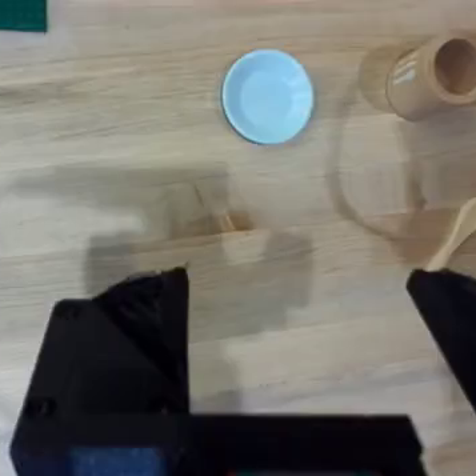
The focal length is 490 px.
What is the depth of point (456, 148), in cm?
45.1
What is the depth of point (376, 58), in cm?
43.7
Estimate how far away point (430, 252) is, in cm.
45.0
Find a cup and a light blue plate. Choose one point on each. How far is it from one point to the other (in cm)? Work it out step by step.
Cup: pixel (438, 80), depth: about 42.2 cm
Light blue plate: pixel (268, 92), depth: about 41.9 cm
Gap across the image: about 14.8 cm
Depth gap = 42.2 - 41.9 = 0.3 cm
Straight-line distance = sqrt(gap across the image^2 + depth gap^2) = sqrt(14.8^2 + 0.3^2) = 14.8 cm
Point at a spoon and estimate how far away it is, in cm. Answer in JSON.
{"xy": [474, 214], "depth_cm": 45.1}
